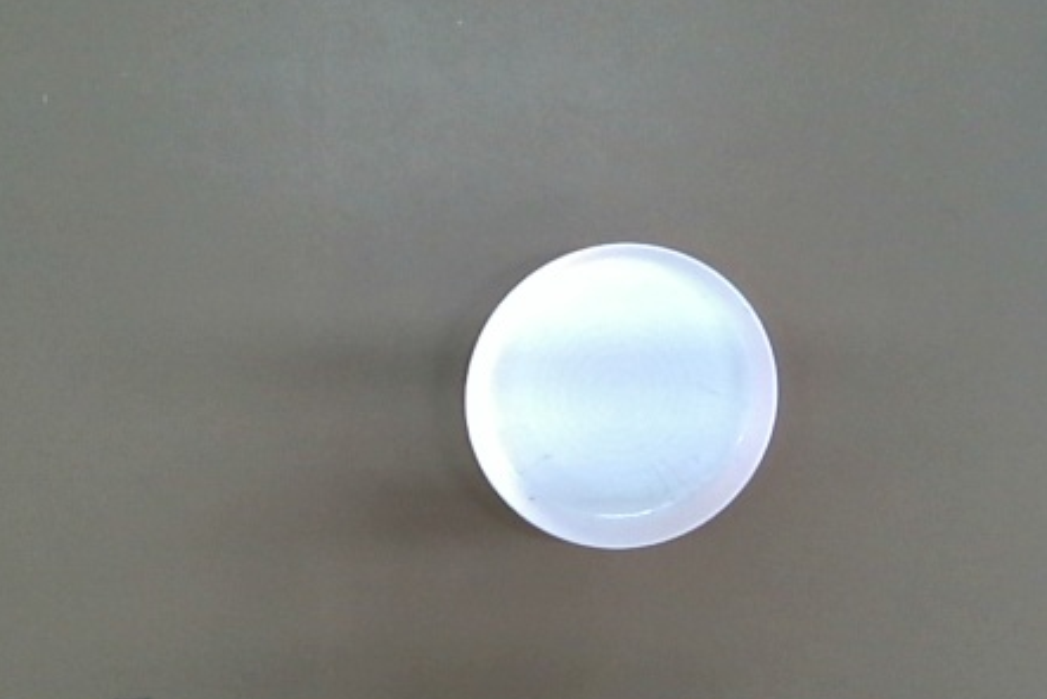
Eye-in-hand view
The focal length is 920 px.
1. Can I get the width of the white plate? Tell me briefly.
About 0.185 meters, judging by the image.
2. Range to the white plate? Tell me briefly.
Approximately 0.555 meters.
